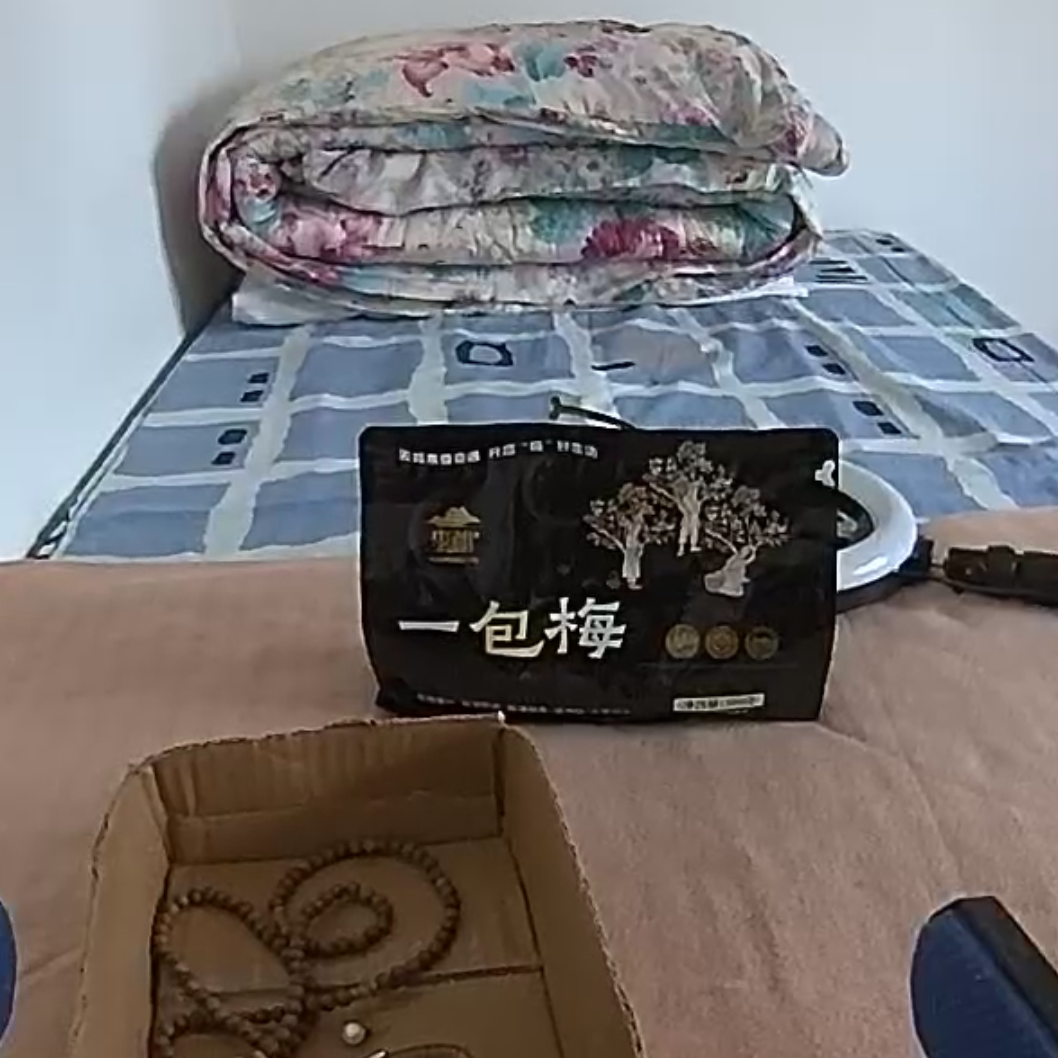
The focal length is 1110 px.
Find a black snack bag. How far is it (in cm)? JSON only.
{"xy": [533, 565], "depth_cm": 54.2}
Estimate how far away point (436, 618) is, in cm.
54.9
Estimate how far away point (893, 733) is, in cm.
53.8
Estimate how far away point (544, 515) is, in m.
0.538
